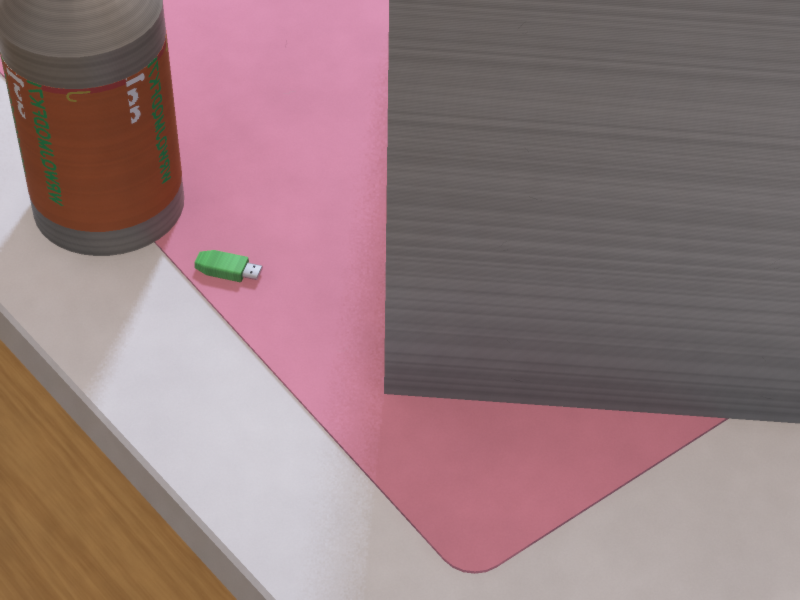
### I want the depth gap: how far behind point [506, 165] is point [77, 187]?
12 cm.

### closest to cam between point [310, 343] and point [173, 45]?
Point [310, 343].

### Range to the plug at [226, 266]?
71 cm.

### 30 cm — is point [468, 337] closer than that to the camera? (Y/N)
N.

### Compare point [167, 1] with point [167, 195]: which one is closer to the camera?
Point [167, 195].

